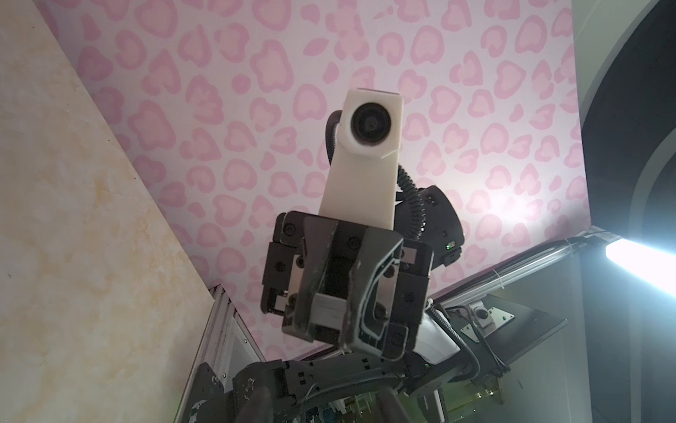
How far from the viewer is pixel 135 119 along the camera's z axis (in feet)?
1.924

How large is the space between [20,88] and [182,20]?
0.935ft

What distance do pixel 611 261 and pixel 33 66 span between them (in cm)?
114.0

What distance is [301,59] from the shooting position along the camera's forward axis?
2.013 ft

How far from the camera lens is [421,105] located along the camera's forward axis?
689 mm

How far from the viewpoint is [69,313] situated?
0.309 metres

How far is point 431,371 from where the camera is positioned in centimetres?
39.5

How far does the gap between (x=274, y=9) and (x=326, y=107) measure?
0.617ft

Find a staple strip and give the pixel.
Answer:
(328, 311)

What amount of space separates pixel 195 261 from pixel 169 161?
21.9 centimetres

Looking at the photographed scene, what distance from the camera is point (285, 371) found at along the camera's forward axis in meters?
0.421

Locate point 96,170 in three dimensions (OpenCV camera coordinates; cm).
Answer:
(-36.9, -5.8, 44.9)

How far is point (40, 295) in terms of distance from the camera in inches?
11.32

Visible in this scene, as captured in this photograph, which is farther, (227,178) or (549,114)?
(549,114)

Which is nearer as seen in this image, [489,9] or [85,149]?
[85,149]

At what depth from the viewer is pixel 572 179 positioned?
810 millimetres

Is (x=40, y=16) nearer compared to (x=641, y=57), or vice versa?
(x=40, y=16)

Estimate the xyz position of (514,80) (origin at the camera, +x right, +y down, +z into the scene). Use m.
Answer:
(0.388, -0.269, 0.717)
